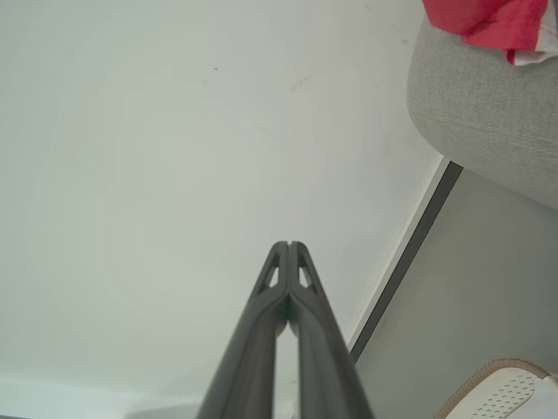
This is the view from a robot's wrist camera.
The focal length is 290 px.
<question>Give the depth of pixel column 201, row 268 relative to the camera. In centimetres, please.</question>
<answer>Close to 74.2 centimetres.</answer>
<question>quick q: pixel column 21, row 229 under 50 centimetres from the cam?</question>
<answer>no</answer>
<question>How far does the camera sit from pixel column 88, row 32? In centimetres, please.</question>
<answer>That's 52.8 centimetres.</answer>
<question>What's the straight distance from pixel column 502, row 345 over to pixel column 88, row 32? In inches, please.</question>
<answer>Roughly 36.8 inches in a straight line.</answer>
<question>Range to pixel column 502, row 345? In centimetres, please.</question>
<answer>47.1 centimetres, roughly.</answer>
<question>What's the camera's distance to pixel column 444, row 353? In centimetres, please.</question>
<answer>I'd say 59.3 centimetres.</answer>
